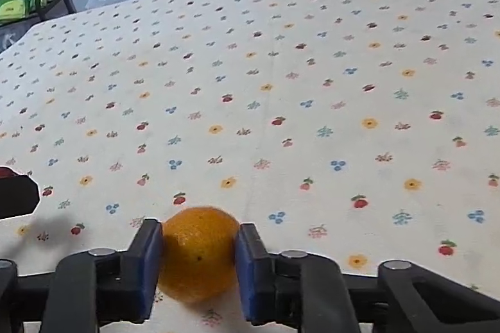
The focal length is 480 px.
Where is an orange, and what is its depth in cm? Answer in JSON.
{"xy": [197, 269], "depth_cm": 13.5}
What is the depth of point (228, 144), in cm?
26.6
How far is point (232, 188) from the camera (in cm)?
23.6
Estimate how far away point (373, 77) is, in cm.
27.7
